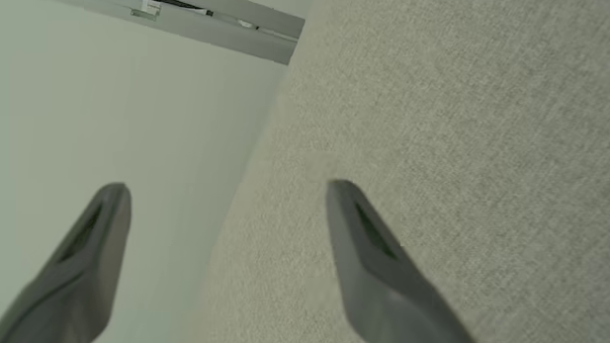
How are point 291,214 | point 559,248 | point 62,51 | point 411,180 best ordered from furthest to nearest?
point 62,51 → point 291,214 → point 411,180 → point 559,248

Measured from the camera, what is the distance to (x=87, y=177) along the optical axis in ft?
2.521

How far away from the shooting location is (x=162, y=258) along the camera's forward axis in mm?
903

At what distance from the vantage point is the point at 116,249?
0.090 metres

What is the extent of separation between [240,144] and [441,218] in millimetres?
620

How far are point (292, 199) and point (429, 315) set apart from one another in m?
0.268

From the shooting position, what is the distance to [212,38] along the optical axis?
2.309 ft

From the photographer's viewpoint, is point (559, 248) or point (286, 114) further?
point (286, 114)

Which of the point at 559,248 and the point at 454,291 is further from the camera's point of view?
the point at 454,291

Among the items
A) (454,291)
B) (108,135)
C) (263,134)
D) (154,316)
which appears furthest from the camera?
(154,316)

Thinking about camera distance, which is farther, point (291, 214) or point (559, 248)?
point (291, 214)

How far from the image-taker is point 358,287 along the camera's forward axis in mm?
89

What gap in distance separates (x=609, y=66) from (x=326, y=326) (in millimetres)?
175

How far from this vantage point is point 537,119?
7.33 inches

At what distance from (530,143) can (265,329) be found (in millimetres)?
216

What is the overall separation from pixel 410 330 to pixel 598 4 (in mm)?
147

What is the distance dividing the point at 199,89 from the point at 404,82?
0.535 m

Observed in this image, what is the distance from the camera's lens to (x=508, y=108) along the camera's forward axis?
7.78 inches

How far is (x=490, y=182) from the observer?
7.80 inches

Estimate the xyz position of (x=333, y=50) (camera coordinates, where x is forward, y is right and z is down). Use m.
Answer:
(0.340, 0.019, -0.082)

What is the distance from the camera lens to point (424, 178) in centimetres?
22.8

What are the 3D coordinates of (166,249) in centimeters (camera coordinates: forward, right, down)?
(89.2, -25.8, 14.8)

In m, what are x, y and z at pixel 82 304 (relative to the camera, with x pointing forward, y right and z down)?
(0.075, -0.036, 0.022)
